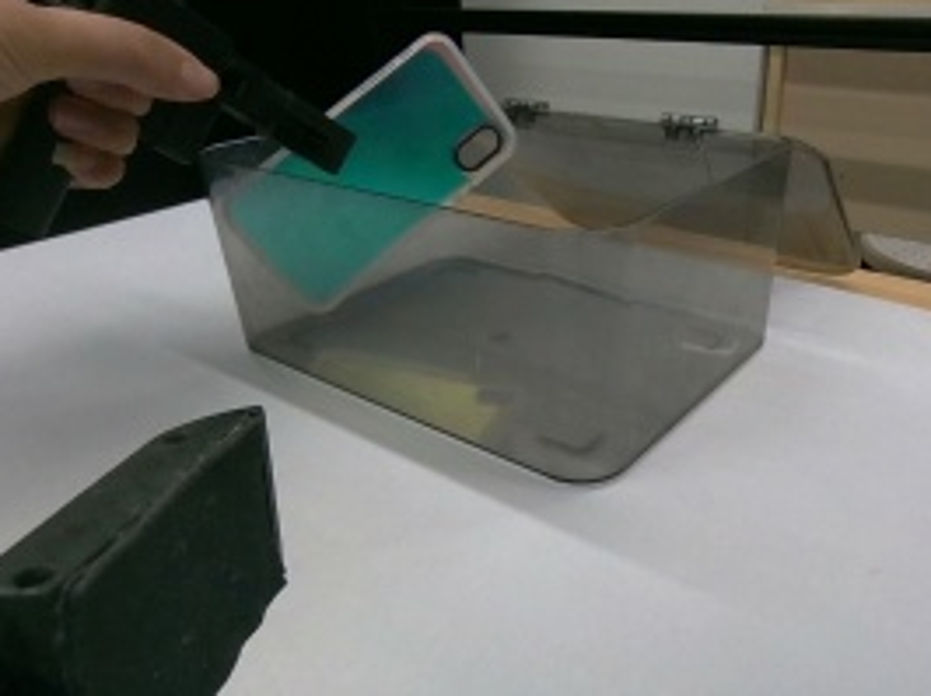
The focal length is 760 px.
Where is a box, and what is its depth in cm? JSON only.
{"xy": [537, 313], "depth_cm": 25.2}
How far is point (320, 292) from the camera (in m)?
0.323
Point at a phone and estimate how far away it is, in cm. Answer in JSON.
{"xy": [320, 222], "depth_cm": 30.1}
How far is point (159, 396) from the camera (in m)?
0.348
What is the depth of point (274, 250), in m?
0.330
